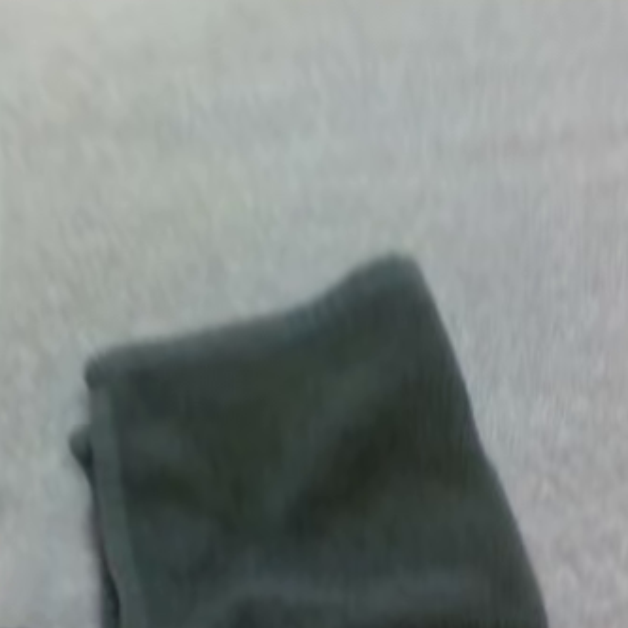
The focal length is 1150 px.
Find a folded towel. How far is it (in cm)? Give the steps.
Location: (298, 489)
Opposite edges: (93, 523), (481, 445)
Size in the image = √((481 − 93)² + (523 − 445)²) = 396 px
Physical size ≈ 13.8 cm
Distance from the camera = focal length × physical size ÷ size in the image = 1150 × 13.8 ÷ 396 = 40.1 cm
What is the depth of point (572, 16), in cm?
52.4
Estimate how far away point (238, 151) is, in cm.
51.4
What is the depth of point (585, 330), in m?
0.445
